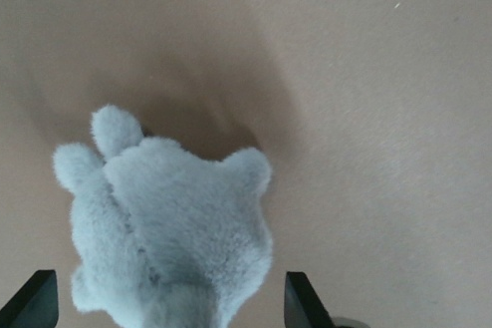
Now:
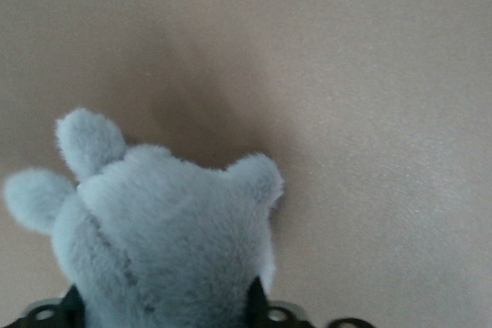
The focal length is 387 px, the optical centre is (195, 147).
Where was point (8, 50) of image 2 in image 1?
[37, 51]
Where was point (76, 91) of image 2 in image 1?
[95, 88]
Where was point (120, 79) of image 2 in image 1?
[134, 79]
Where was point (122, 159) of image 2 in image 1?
[137, 145]
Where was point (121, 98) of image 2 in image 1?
[134, 95]
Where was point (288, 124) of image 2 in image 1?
[275, 122]
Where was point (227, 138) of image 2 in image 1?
[224, 132]
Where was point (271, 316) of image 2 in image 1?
on the gripper
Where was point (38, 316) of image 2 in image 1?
on the gripper
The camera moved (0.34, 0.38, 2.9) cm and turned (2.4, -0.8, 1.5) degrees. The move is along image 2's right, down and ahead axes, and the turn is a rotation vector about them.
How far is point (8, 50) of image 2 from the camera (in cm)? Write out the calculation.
In image 1: (37, 51)
Lens distortion: small
Corrected for the turn = (37, 51) rotated by (-2.4, 0.8, -1.5) degrees = (42, 73)
Parallax in x = 42 - 8 = 34 px
Pixels from centre = 42 - 195 = -153 px
Depth = (focal length * move right - pixels from centre * move ahead) / parallax = (387 * 0.34 - (-153) * 2.9) / 34 = (131.58 - (-443.7)) / 34 = 575.28 / 34 = 16.9 cm
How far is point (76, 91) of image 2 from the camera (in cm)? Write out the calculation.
In image 1: (95, 88)
Lens distortion: small
Corrected for the turn = (95, 88) rotated by (-2.4, 0.8, -1.5) degrees = (100, 107)
Parallax in x = 100 - 76 = 24 px
Pixels from centre = 100 - 195 = -95 px
Depth = (focal length * move right - pixels from centre * move ahead) / parallax = (387 * 0.34 - (-95) * 2.9) / 24 = (131.58 - (-275.5)) / 24 = 407.08 / 24 = 17.0 cm
